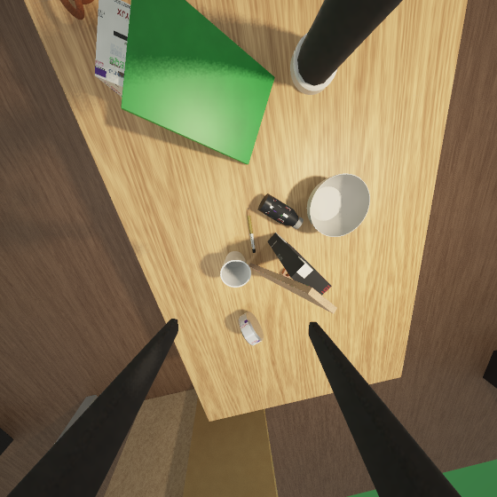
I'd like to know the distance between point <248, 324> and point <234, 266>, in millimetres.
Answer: 156
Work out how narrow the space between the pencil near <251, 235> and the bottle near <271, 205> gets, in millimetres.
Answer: 23
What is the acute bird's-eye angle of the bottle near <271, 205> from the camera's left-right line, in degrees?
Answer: 30
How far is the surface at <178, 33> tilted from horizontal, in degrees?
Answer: 24
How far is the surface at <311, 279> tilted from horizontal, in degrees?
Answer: 0
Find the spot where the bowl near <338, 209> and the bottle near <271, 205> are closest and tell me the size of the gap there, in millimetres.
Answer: 12
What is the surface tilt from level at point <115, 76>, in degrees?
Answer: 0
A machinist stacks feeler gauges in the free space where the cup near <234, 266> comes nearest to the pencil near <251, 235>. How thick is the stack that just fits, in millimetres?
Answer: 26
